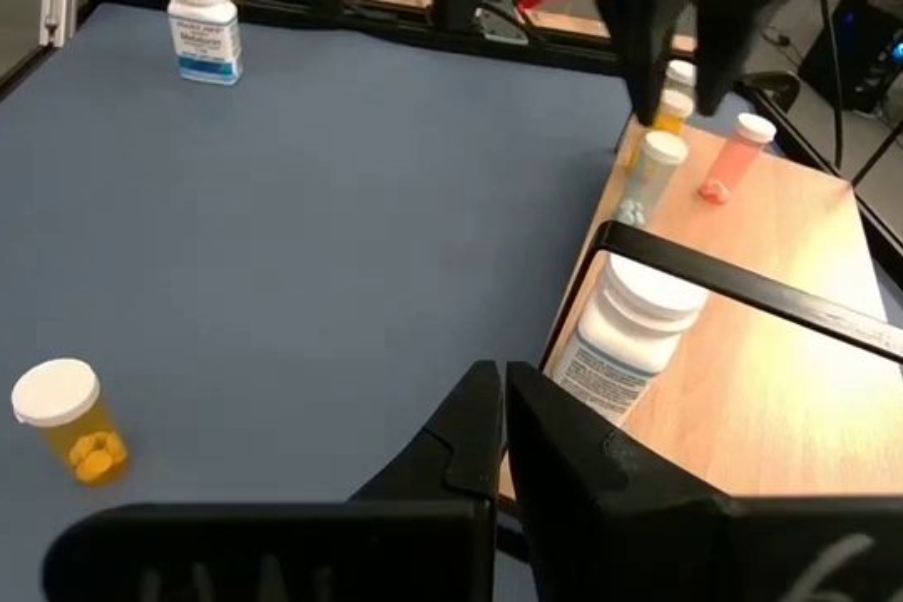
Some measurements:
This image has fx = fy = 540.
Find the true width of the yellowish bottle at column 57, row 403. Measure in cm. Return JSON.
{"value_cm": 2.8}
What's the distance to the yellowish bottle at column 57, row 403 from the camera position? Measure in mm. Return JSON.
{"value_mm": 197}
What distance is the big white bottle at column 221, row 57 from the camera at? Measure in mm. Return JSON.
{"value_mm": 465}
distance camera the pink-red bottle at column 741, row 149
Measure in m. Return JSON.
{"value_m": 0.367}
